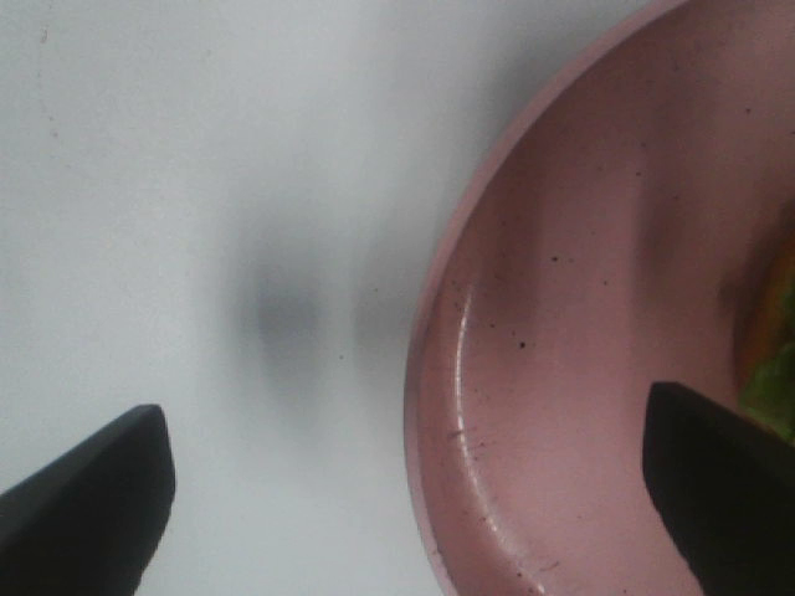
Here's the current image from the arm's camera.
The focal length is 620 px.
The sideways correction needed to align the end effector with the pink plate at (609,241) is 2.0 inches to the right.
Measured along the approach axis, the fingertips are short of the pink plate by 1.7 inches.
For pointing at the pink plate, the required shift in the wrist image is up.
